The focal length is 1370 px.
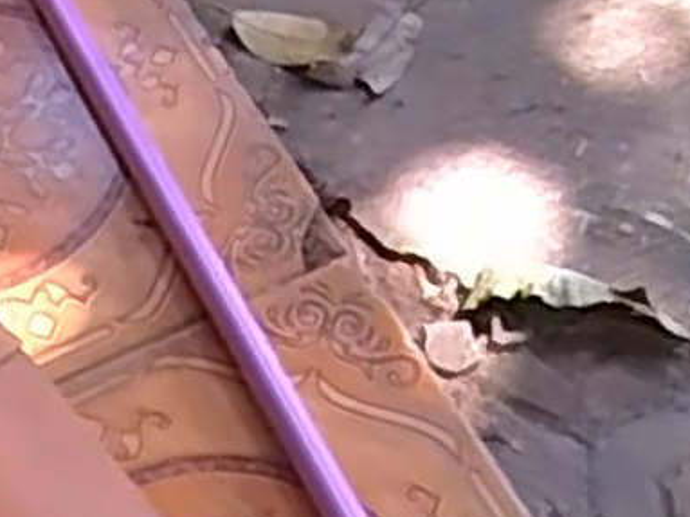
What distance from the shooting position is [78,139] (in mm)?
922

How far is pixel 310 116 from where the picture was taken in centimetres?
96.5

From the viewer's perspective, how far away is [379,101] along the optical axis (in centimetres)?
97.2

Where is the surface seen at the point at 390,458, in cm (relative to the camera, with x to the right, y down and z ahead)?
(2.6, 11.7, 80.8)

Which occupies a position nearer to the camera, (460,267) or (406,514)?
(406,514)

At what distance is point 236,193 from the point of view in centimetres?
90.0

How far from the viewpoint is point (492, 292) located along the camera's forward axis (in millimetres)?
875

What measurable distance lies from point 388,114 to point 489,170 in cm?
8.2

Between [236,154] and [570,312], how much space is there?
0.794ft

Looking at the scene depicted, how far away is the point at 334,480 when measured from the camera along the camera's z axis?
0.773m

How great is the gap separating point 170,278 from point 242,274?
0.046 metres

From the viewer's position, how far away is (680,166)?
0.961 m

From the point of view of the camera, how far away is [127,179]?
899 mm

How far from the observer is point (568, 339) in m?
0.888

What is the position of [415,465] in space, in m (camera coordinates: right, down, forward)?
(0.040, 0.120, 0.807)

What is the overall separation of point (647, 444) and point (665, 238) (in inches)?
5.97

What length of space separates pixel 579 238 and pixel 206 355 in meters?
0.268

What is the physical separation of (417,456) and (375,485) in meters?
0.031

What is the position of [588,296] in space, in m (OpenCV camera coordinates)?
(0.155, 0.024, 0.887)
